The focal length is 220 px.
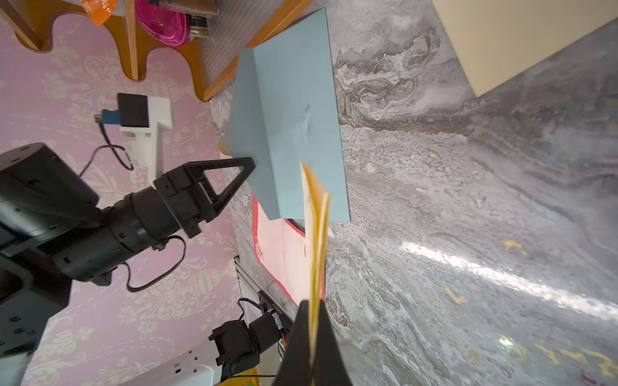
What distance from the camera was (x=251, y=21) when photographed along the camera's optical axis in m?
0.328

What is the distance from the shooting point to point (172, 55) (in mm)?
603

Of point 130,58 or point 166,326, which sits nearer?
point 130,58

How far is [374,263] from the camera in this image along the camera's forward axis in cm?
24.5

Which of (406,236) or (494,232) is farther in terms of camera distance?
(406,236)

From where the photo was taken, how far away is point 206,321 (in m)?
0.734

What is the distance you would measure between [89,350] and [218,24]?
2.650 ft

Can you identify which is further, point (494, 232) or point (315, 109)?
point (315, 109)

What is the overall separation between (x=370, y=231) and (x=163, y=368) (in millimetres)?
438

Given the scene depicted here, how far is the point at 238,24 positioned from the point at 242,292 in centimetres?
73.7

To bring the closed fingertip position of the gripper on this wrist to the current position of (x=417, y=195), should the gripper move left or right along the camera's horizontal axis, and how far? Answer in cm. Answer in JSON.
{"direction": "right", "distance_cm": 9.4}

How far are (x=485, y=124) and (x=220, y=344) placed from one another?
0.535 meters

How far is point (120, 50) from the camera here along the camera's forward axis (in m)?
0.449

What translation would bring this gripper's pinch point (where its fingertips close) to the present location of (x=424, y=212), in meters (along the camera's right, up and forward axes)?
(0.099, 0.032, 0.093)

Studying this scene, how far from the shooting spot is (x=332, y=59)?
0.232 metres

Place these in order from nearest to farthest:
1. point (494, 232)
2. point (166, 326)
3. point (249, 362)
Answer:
point (494, 232), point (249, 362), point (166, 326)

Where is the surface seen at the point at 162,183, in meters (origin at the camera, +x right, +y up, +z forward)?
(-0.144, 0.005, 0.212)

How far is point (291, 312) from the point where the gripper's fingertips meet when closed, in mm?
422

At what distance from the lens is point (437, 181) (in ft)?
0.571

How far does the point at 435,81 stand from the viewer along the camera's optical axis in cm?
16.0

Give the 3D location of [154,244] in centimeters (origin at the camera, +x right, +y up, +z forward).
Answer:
(-17.0, -5.6, 23.8)

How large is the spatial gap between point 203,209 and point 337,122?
18.1 centimetres

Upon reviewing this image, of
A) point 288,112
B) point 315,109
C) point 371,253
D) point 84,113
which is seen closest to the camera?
point 371,253

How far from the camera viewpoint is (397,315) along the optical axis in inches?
9.27

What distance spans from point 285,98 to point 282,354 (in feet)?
0.918

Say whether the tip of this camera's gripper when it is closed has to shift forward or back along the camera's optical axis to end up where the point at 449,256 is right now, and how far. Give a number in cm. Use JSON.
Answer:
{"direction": "forward", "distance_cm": 8.4}

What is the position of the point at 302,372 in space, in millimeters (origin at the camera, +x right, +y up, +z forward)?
(-2, -48, 60)
